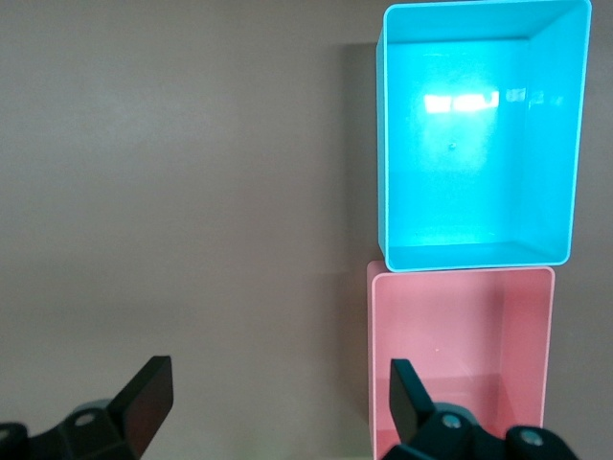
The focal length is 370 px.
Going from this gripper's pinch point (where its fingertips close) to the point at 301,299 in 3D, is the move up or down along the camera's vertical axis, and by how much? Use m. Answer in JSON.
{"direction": "down", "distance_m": 0.047}

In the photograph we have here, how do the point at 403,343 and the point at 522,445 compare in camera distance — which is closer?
the point at 522,445

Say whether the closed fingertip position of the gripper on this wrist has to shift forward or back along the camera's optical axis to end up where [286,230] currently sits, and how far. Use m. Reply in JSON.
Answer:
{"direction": "forward", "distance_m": 0.403}

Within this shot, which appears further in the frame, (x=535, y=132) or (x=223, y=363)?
(x=223, y=363)

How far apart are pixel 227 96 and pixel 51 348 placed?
19.45 inches

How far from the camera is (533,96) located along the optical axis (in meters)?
0.517

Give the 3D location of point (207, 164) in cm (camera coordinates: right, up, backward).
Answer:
(-15.1, 10.0, -55.0)

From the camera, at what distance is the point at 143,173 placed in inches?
21.73

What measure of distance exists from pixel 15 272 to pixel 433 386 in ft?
2.278

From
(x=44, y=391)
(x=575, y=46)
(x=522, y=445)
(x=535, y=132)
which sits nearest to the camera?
(x=522, y=445)

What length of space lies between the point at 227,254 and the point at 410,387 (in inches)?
18.76

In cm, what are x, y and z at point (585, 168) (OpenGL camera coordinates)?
(41.4, 9.5, -54.9)

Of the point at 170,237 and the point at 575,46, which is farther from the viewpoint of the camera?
the point at 170,237

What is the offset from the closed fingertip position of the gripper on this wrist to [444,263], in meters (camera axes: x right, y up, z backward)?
(0.181, 0.020, -0.299)

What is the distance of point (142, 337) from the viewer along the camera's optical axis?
0.595 metres

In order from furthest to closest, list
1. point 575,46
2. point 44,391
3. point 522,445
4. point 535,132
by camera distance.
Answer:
point 44,391 > point 535,132 > point 575,46 > point 522,445

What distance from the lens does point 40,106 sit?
1.757 ft

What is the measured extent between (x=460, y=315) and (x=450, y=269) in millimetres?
185

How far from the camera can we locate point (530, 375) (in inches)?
21.43

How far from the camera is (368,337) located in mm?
584

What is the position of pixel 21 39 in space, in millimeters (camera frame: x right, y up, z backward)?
(-405, 270, -520)

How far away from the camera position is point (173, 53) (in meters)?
0.523

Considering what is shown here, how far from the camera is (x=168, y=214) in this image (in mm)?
562

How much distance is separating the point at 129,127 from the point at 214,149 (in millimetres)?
127

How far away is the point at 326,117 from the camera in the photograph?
0.538 m

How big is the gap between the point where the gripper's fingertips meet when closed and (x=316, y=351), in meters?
0.457

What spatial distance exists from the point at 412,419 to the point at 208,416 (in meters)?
0.596
